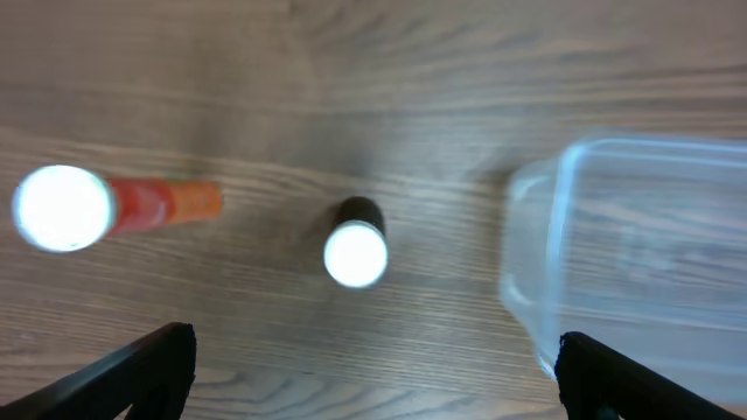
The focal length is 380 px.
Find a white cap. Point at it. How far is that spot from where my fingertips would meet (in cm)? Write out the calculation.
Where the fingertips would meet: pixel (371, 345), depth ≈ 9.5 cm
White cap: pixel (63, 198), depth ≈ 14.9 cm
Forward = object depth - fingertip depth = 14.9 - 9.5 = 5.4 cm
Right of the fingertips ≈ -12.3 cm
Down from the fingertips ≈ -3.9 cm
Straight-line distance = sqrt(forward^2 + right^2 + down^2) = sqrt(5.4^2 + (-12.3)^2 + (-3.9)^2) = 14.0 cm
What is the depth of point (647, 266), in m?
0.292
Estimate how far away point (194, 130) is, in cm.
28.3
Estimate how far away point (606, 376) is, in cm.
7.6
